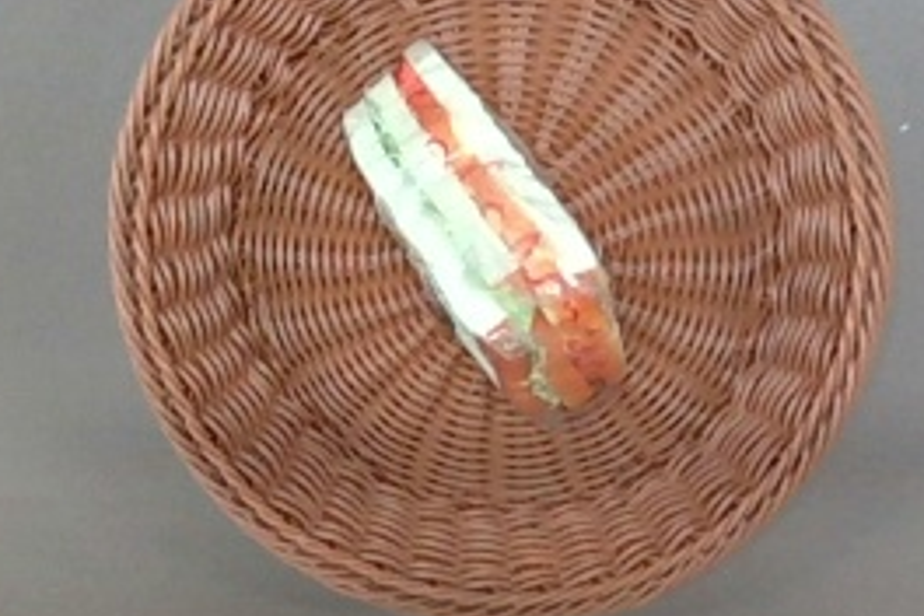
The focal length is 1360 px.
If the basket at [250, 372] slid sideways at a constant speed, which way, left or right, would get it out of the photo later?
right
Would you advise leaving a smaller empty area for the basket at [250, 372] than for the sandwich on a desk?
no
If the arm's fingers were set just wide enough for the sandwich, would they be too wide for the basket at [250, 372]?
no
